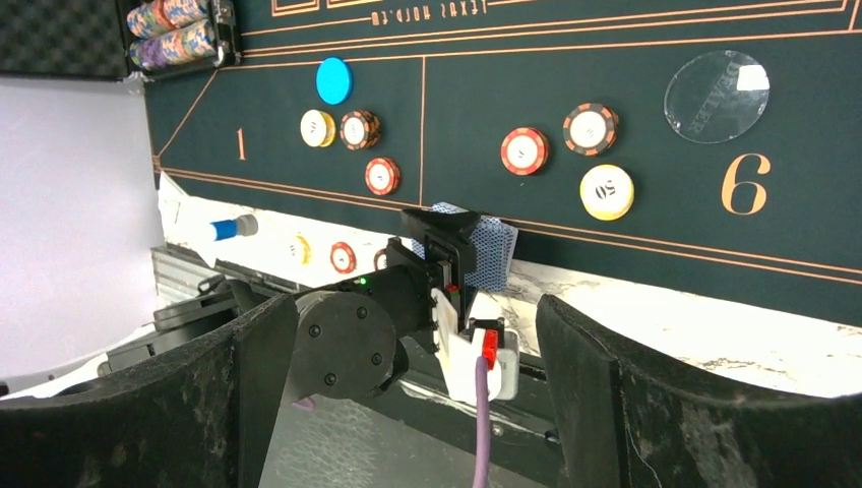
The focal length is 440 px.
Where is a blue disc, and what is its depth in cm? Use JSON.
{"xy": [333, 79], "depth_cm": 49.4}
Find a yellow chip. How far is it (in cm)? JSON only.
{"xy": [607, 191], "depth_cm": 35.1}
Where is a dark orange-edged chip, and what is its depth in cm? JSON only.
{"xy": [590, 128], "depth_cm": 34.7}
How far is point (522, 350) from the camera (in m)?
0.449
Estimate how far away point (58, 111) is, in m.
0.660
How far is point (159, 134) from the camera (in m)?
0.726
